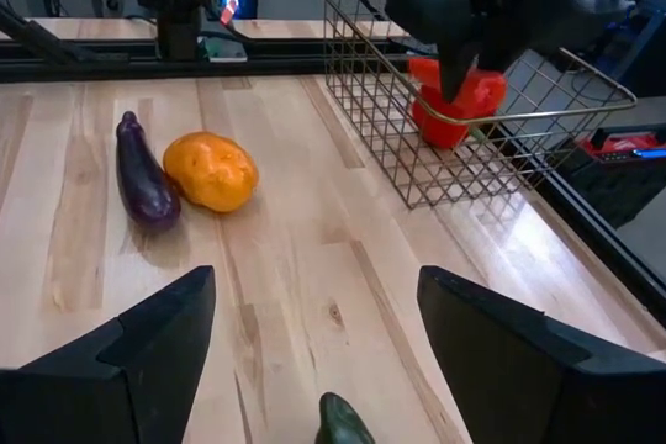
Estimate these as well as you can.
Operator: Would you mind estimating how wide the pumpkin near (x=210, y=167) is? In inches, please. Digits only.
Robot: 3.3
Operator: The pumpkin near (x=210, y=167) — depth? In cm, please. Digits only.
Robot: 33.6
